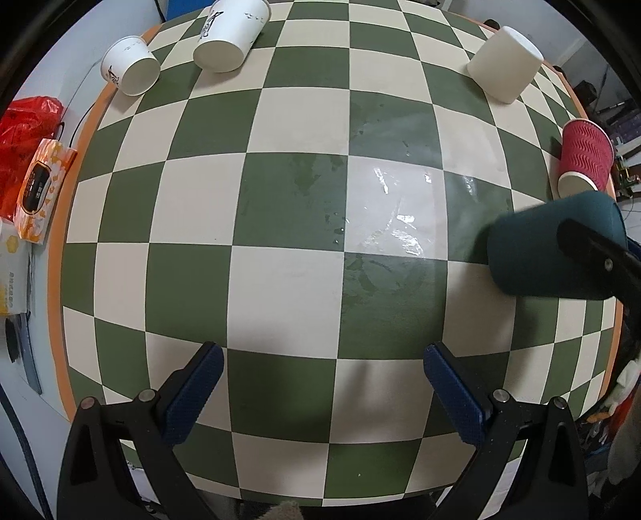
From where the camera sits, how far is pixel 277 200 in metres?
0.17

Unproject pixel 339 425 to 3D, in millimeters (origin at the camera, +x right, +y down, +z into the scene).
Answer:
(13, 118, 162)

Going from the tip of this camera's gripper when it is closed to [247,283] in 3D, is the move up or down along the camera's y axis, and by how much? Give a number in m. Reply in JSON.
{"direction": "up", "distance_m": 0.027}

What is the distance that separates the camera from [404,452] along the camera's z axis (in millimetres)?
160

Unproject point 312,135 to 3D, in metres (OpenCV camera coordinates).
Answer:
(-0.008, -0.108, 0.174)

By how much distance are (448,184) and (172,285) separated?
9.26 inches

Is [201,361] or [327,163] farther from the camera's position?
[327,163]

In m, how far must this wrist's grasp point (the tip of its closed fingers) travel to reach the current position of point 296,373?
0.05

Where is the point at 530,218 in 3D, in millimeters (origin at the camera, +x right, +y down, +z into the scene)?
(135, -35, 114)

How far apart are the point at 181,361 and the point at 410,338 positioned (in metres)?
0.18

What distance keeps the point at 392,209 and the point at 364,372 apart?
120 mm

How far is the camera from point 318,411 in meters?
0.16

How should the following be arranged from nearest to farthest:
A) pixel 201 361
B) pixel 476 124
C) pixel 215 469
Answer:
pixel 201 361, pixel 215 469, pixel 476 124

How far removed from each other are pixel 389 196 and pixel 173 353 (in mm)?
208

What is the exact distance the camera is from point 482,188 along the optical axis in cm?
17.4

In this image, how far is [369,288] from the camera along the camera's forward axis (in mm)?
168

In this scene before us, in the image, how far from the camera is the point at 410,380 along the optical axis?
0.17m

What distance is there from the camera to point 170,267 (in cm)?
16.7

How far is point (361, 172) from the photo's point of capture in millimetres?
173

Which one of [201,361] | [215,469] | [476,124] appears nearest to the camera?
[201,361]

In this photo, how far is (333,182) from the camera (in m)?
0.17

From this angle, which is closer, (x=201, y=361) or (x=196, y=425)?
(x=201, y=361)

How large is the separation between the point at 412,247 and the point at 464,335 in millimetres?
82

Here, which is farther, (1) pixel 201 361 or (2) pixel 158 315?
(2) pixel 158 315

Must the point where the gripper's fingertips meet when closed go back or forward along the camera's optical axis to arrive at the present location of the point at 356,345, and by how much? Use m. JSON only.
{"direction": "forward", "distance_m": 0.035}

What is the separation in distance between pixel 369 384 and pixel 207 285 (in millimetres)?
139

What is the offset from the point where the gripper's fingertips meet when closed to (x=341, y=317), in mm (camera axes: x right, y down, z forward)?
(14, -4, 36)
